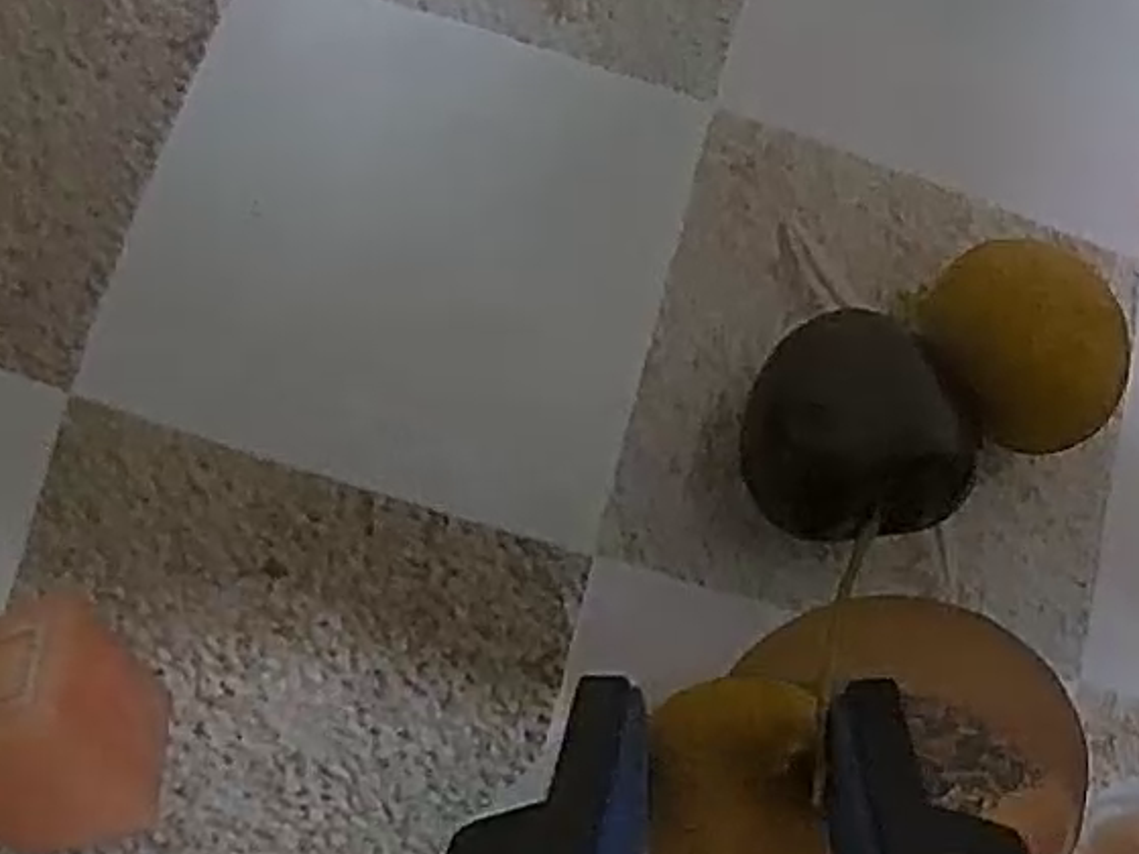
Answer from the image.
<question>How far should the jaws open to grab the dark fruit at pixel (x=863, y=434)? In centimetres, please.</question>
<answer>2.4 centimeters</answer>
